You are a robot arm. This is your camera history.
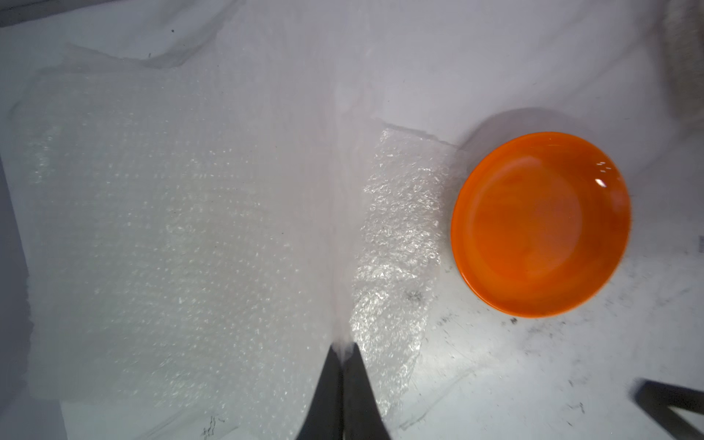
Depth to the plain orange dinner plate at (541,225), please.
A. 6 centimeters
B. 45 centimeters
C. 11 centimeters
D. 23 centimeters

D

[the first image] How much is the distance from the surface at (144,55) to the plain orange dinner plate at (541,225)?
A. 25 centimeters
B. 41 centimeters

B

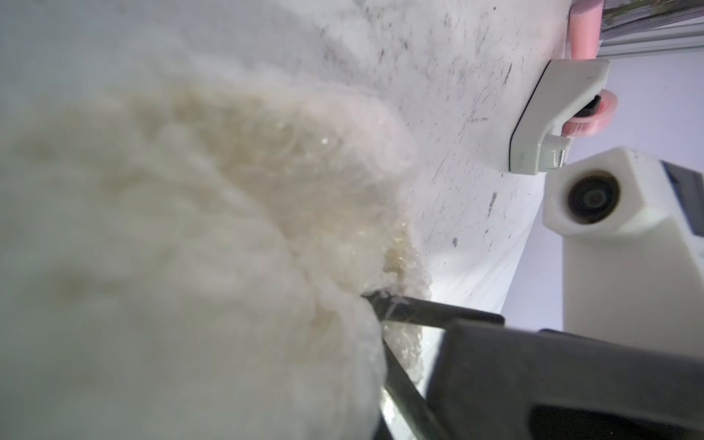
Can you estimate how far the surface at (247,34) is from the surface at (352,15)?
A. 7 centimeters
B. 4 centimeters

B

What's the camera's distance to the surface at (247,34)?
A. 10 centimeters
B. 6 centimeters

B

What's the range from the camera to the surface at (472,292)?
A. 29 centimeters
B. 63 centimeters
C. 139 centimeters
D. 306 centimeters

A

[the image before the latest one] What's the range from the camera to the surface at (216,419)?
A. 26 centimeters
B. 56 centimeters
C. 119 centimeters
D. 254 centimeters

A

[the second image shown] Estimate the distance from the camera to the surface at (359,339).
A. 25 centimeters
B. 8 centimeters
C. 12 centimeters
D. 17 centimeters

B

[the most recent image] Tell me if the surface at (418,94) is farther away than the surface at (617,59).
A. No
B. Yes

A

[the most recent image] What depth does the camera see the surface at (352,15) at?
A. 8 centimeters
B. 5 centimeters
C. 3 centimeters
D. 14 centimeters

A

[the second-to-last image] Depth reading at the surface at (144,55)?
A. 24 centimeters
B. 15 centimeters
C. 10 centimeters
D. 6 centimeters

A

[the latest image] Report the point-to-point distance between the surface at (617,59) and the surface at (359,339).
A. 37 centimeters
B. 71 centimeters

B

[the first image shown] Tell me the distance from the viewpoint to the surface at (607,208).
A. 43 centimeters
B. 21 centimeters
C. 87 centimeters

B

